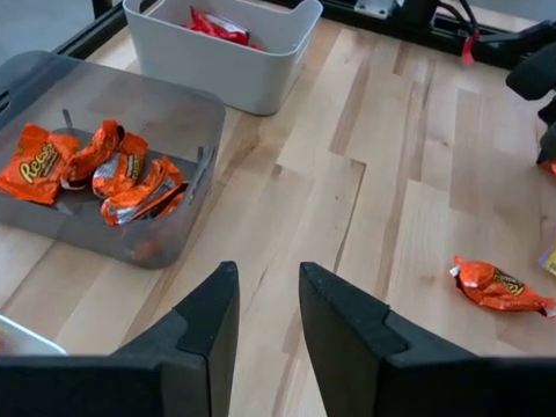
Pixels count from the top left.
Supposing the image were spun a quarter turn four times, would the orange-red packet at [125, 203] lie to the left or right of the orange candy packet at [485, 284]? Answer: Left.
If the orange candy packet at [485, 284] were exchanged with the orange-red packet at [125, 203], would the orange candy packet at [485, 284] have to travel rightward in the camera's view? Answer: No.
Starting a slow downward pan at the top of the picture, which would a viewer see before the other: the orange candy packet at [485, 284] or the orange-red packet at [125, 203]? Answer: The orange-red packet.
